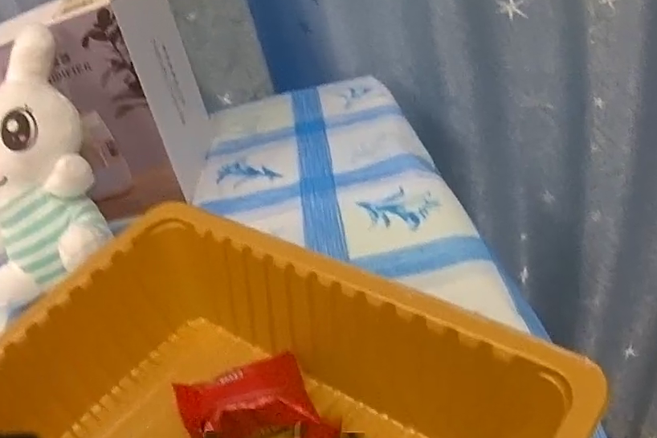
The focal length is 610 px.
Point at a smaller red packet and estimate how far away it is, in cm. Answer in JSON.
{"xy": [251, 401], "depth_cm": 28.3}
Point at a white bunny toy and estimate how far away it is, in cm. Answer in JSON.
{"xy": [20, 165], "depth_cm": 38.3}
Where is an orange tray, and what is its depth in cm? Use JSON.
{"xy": [189, 296], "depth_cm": 36.8}
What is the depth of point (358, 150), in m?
0.491
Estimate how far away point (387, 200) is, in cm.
42.7
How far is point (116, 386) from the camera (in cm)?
35.1
